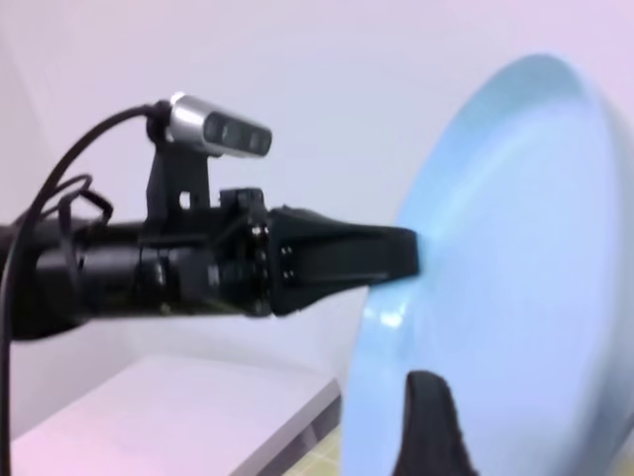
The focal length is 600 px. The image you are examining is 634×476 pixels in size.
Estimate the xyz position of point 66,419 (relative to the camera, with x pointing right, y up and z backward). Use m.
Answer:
(-0.423, -0.290, -1.076)

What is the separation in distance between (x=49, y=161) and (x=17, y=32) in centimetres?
24.4

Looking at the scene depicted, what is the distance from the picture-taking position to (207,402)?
98.2cm

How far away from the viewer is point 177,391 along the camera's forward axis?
1047 mm

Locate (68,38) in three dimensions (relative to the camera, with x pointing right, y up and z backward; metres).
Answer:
(-0.394, 0.361, -1.010)

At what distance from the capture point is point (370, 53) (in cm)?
65.6

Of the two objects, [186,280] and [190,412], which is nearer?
[186,280]

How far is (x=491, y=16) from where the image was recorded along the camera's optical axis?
562mm

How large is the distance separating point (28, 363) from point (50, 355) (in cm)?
4.3

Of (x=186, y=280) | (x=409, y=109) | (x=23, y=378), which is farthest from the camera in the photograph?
(x=23, y=378)

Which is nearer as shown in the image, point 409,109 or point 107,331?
point 409,109

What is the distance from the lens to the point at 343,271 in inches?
13.65

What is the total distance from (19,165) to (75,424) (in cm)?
51.0

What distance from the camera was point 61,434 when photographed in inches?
40.57

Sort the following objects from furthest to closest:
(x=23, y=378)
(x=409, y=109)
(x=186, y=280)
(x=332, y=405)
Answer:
1. (x=23, y=378)
2. (x=332, y=405)
3. (x=409, y=109)
4. (x=186, y=280)

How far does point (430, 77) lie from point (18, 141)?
2.891 feet

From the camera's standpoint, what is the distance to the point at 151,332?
4.179ft

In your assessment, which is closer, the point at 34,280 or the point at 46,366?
the point at 34,280

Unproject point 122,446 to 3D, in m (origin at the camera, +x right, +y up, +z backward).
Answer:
(-0.284, -0.295, -0.938)

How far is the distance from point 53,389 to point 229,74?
2.613 ft

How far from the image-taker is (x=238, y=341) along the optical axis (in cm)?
107.9

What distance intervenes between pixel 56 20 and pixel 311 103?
0.549 m

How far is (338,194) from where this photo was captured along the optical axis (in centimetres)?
76.3
